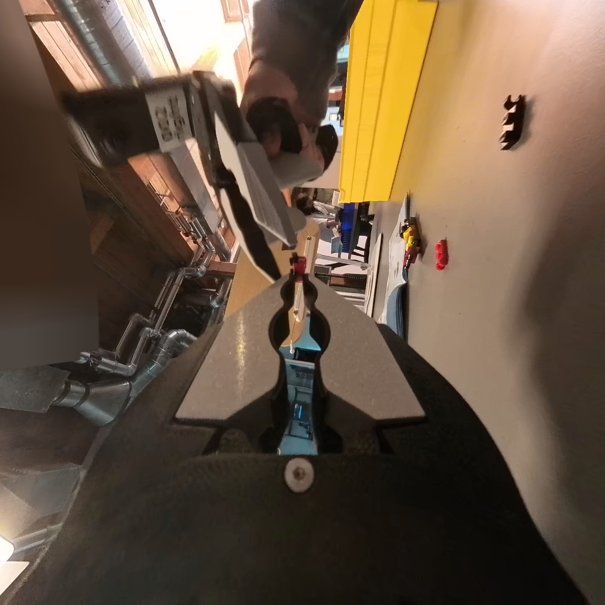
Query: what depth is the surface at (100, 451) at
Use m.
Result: 0.058 m
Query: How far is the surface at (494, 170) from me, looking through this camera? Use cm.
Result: 13.5 cm
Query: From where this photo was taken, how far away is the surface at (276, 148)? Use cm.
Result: 17.0 cm
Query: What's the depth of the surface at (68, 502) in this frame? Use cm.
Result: 207.8 cm
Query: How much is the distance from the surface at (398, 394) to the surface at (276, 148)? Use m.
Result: 0.168 m
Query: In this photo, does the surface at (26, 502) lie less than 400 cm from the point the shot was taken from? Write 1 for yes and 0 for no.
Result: 1
